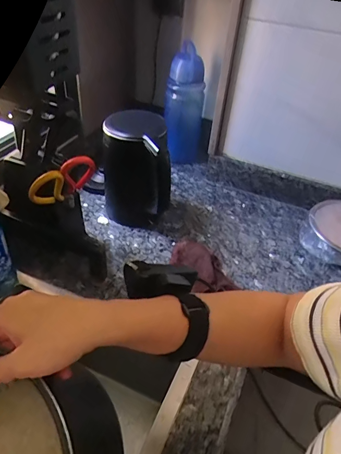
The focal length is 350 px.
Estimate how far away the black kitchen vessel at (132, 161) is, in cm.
74.8
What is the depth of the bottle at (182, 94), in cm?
94.8
